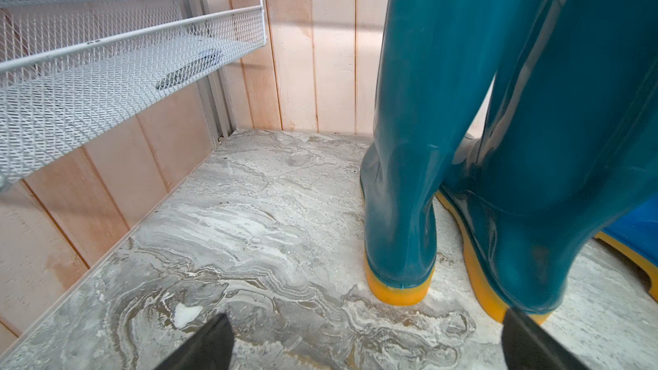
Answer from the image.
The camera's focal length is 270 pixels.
Could you work out how far sideways the hand has to go to line up with the teal boot located at [631, 81]? No need to be exact.
=> right by 11 cm
what's the forward distance to the teal boot located at [631, 81] from the fingertips along the approach axis
No need to be exact.
=> around 5 cm
